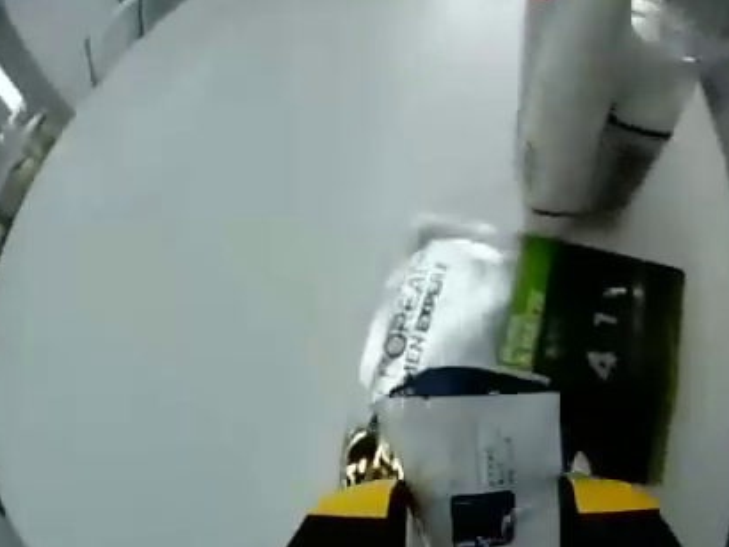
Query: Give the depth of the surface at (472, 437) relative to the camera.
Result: Approx. 108mm.
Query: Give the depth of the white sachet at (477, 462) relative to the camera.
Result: Approx. 104mm.
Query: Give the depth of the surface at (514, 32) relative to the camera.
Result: Approx. 280mm.
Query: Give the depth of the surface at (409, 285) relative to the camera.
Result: Approx. 194mm.
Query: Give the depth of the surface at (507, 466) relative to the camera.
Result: Approx. 102mm.
